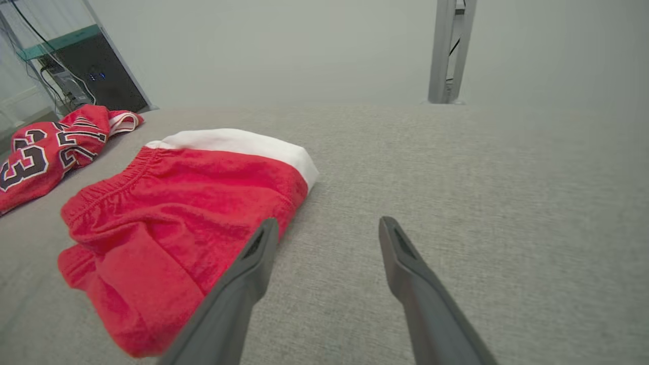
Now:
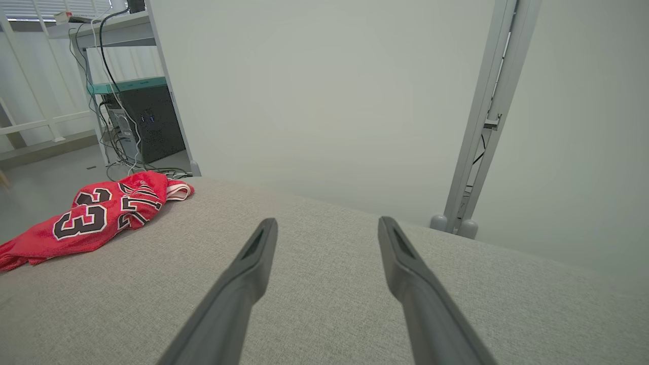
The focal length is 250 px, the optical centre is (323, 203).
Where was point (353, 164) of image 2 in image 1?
[321, 63]
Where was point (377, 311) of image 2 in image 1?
[345, 178]
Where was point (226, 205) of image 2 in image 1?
[179, 124]
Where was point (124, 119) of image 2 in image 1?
[72, 82]
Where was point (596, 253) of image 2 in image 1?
[593, 110]
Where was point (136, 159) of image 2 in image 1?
hidden
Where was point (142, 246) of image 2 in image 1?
[93, 178]
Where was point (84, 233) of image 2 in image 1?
[28, 178]
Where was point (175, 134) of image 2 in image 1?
[132, 90]
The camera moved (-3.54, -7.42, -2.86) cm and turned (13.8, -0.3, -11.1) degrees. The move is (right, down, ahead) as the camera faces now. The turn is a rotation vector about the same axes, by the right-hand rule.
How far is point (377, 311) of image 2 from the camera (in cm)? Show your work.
In image 1: (345, 178)
Lens distortion: small
Without the rotation = (345, 178) rotated by (-13.8, 0.3, 11.1) degrees = (345, 243)
Shift in y = 243 - 311 = -68 px
Pixels from centre = 243 - 203 = 40 px
Depth = (focal length · move down - pixels from centre · move ahead) / shift = (250 · (-7.42) - 40 · (-2.86)) / (-68) = (-1855 - (-114.4)) / (-68) = -1740.6 / (-68) = 25.6 cm
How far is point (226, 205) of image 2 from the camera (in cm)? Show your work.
In image 1: (179, 124)
Lens distortion: small
Without the rotation = (179, 124) rotated by (-13.8, 0.3, 11.1) degrees = (200, 162)
Shift in y = 162 - 205 = -43 px
Pixels from centre = 162 - 203 = -41 px
Depth = (focal length · move down - pixels from centre · move ahead) / shift = (250 · (-7.42) - (-41) · (-2.86)) / (-43) = (-1855 - 117.26) / (-43) = -1972.26 / (-43) = 45.9 cm
